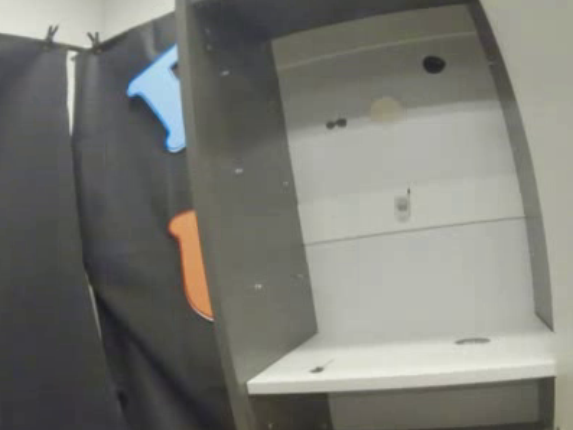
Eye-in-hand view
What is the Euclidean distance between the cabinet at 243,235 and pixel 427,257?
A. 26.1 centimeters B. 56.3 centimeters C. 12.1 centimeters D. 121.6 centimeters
A
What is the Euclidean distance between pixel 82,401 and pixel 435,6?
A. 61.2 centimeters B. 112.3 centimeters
B
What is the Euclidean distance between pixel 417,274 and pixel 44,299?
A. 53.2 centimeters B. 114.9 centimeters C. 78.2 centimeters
C
